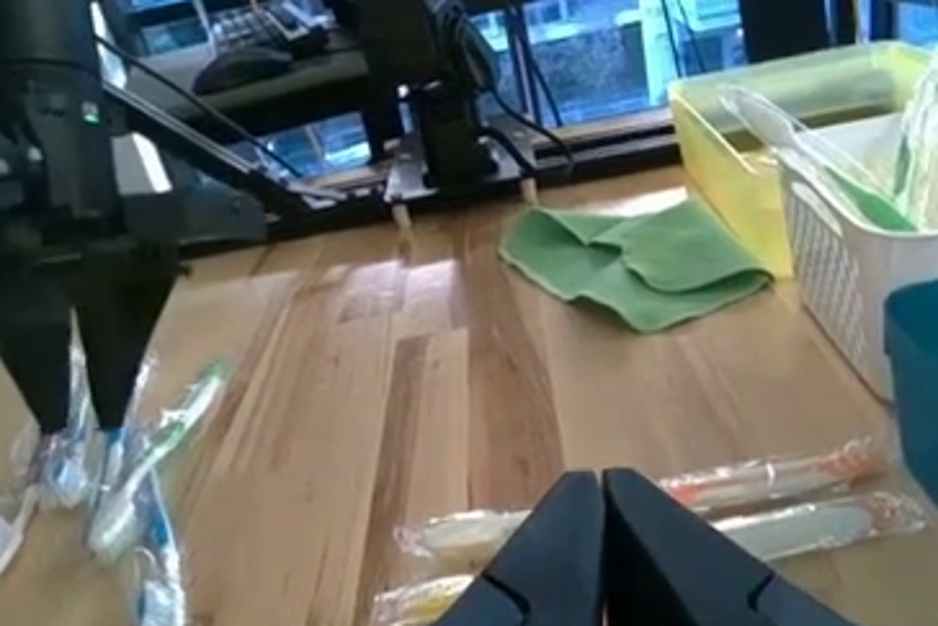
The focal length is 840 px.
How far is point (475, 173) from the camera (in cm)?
68.8
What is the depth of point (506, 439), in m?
0.396
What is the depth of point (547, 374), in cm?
44.1
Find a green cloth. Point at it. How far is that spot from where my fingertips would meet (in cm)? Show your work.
Where the fingertips would meet: at (613, 496), depth: about 10.9 cm
Green cloth: at (660, 266), depth: about 50.7 cm
Ahead = object depth - fingertip depth = 50.7 - 10.9 = 39.8 cm
Right of the fingertips: about 6.7 cm
Down from the fingertips: about -7.2 cm
Straight-line distance = sqrt(ahead^2 + right^2 + down^2) = sqrt(39.8^2 + 6.7^2 + (-7.2)^2) = 41.0 cm
